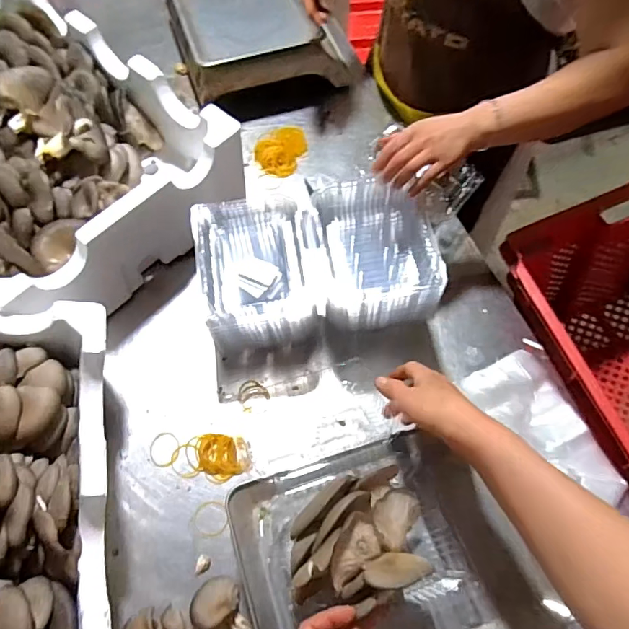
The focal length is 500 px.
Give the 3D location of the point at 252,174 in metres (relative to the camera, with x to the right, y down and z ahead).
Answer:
(-0.111, -0.243, 0.897)

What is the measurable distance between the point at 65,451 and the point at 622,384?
937 millimetres

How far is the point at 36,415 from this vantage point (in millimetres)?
558

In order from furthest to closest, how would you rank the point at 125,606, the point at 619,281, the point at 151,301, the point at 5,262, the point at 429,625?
1. the point at 619,281
2. the point at 151,301
3. the point at 5,262
4. the point at 125,606
5. the point at 429,625

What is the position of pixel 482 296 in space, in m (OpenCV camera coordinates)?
(0.264, -0.025, 0.808)

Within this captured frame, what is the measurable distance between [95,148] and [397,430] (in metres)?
0.585

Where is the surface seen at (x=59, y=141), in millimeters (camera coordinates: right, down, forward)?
(-366, -245, 721)

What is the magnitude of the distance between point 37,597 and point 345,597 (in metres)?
0.312

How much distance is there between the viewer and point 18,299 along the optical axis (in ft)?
1.985

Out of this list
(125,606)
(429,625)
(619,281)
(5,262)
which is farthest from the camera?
(619,281)

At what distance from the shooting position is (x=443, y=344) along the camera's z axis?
76.5 centimetres

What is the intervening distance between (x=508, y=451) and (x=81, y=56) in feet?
2.881

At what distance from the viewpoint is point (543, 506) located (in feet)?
1.290

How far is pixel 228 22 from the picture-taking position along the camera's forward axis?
0.937 metres

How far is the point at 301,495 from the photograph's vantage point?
1.827ft

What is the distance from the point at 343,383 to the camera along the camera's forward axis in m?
0.731

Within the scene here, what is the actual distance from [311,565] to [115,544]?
307mm

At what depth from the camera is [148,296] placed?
0.781 m

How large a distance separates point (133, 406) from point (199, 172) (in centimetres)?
35.2

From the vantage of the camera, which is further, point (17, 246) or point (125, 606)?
point (17, 246)

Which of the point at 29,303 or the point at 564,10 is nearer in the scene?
the point at 29,303

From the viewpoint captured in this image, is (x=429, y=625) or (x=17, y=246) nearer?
(x=429, y=625)

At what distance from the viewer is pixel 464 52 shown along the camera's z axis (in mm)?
815
